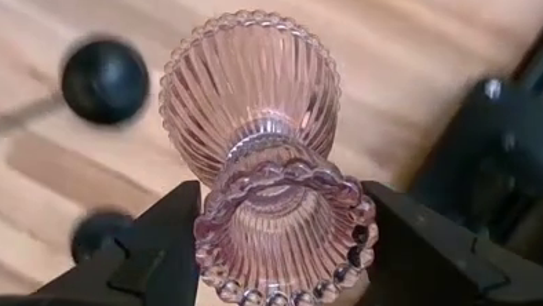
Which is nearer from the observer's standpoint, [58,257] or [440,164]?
[440,164]

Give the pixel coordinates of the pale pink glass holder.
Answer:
(261, 142)

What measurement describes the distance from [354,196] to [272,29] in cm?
8.1

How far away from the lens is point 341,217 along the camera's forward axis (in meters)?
0.10

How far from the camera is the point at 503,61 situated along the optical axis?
31.1cm

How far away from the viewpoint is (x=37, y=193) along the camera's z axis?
0.37 metres

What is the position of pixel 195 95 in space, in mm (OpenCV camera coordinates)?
(-26, -20, 154)

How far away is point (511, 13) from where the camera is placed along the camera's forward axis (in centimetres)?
30.1

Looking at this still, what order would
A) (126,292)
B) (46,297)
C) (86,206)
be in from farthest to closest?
(86,206)
(126,292)
(46,297)

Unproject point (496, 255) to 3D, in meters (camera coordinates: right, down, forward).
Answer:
(0.034, 0.016, 0.073)

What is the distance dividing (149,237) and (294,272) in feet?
0.14

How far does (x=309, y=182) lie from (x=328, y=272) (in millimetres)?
23

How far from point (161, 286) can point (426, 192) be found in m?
0.28

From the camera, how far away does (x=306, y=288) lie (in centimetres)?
10.7

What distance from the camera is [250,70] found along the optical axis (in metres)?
0.15

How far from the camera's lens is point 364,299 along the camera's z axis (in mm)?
365

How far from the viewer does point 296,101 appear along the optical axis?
0.15m

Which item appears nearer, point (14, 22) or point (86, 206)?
point (14, 22)
